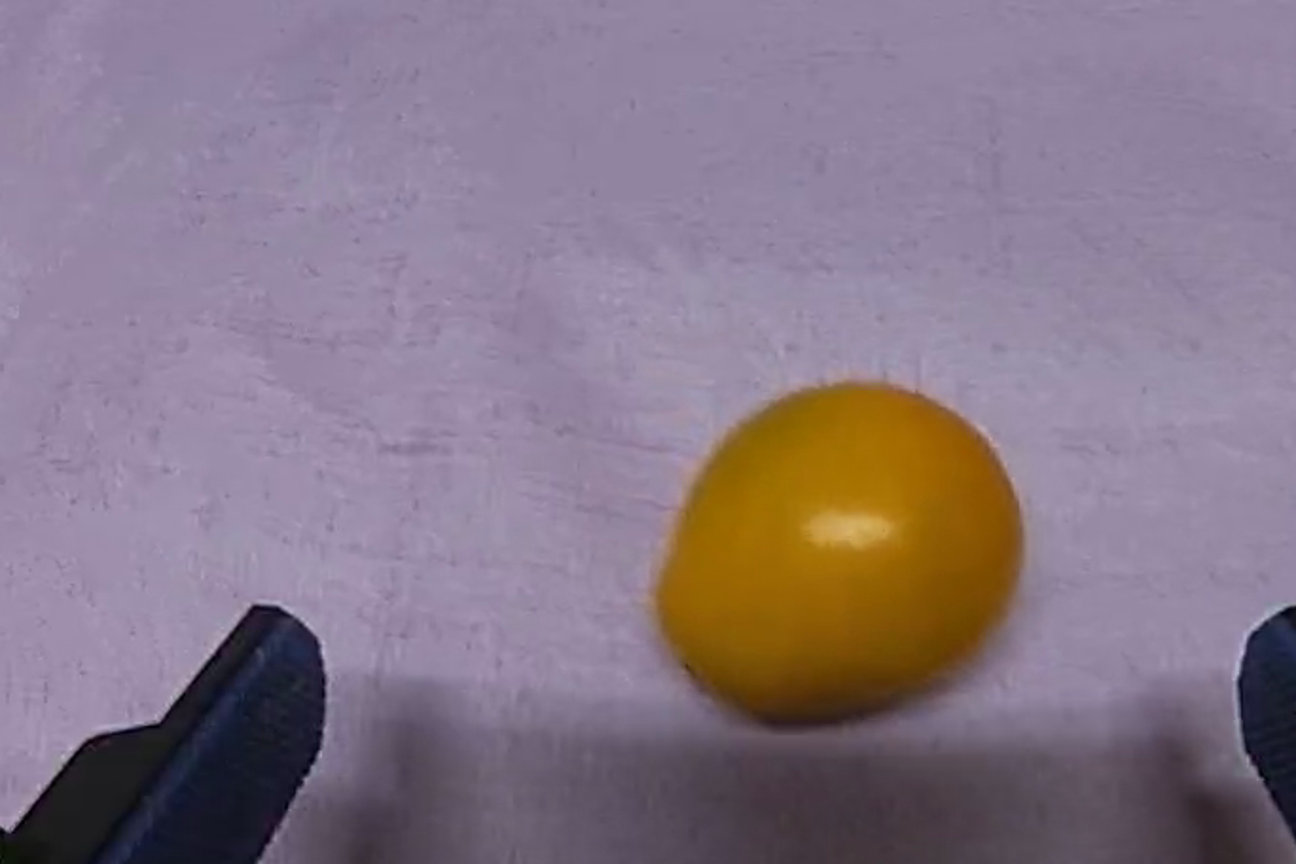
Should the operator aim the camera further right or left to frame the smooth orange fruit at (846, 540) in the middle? right
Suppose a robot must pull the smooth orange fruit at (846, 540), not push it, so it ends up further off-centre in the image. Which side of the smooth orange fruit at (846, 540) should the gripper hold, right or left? right
